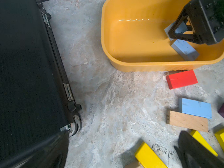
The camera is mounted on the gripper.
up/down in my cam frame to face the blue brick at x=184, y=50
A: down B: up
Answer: B
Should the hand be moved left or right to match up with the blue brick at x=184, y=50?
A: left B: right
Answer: B
